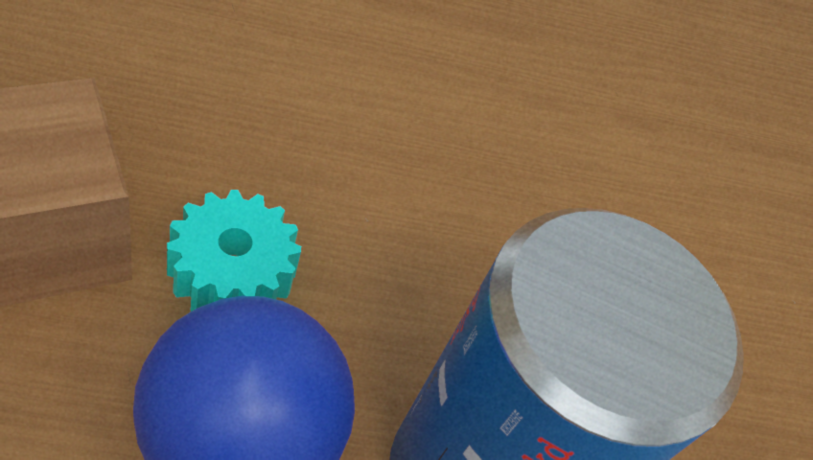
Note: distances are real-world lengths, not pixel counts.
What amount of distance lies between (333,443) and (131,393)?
3.34 inches

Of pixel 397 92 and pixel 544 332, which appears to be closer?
pixel 544 332

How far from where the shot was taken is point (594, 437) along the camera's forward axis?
0.192 metres

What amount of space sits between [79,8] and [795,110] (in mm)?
372

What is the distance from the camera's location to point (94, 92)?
0.971ft

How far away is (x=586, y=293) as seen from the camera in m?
0.207

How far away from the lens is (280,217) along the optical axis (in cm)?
32.7

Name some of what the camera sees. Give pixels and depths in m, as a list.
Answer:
- gear (235,237): 0.324 m

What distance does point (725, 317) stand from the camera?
213mm

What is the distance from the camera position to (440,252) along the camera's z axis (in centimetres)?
35.8

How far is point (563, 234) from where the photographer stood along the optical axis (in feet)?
0.711

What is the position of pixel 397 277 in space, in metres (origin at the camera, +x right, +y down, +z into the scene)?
(-0.004, 0.019, 0.346)

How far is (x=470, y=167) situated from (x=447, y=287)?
0.068 m

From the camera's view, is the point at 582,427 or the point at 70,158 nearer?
the point at 582,427

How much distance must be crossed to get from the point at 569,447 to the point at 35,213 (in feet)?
0.574

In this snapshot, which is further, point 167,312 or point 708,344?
point 167,312

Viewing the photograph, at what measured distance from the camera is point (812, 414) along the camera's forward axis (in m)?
0.354

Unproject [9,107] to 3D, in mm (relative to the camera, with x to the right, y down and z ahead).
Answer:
(-131, -40, 284)
